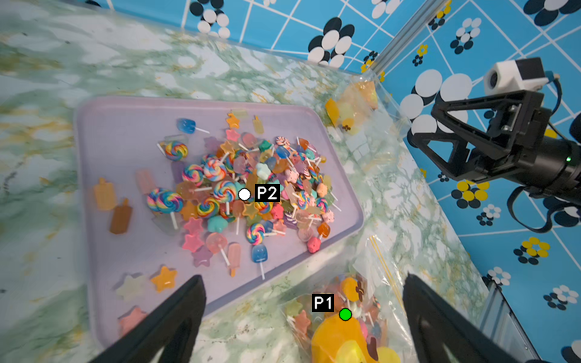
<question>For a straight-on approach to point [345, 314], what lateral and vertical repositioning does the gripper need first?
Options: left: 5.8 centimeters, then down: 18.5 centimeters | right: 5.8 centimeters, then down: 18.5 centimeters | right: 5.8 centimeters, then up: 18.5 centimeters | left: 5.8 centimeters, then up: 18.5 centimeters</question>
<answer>right: 5.8 centimeters, then down: 18.5 centimeters</answer>
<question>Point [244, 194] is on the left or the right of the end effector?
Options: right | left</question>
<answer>left</answer>
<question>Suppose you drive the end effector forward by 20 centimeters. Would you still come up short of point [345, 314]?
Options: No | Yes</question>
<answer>No</answer>
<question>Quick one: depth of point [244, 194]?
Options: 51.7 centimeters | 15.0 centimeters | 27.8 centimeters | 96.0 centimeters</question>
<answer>27.8 centimeters</answer>
